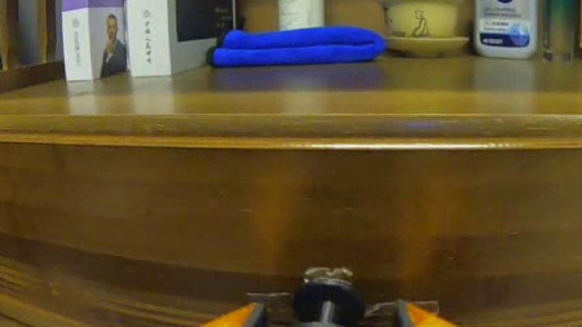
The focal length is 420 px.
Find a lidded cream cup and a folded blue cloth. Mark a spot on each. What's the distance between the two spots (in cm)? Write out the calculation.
Lidded cream cup: pixel (422, 13), depth ≈ 34.3 cm
Folded blue cloth: pixel (296, 45), depth ≈ 31.8 cm
Offset across the image ≈ 11.1 cm
Depth offset = 34.3 - 31.8 = 2.5 cm
Straight-line distance = √(offset across the image² + depth offset²) = √(11.1² + 2.5²) = 11.4 cm
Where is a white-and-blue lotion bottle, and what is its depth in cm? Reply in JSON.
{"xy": [505, 1], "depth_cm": 35.3}
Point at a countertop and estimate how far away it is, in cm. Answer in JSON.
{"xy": [347, 105], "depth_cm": 16.0}
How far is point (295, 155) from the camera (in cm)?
13.8
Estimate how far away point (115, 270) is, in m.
0.157
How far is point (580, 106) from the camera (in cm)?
15.3
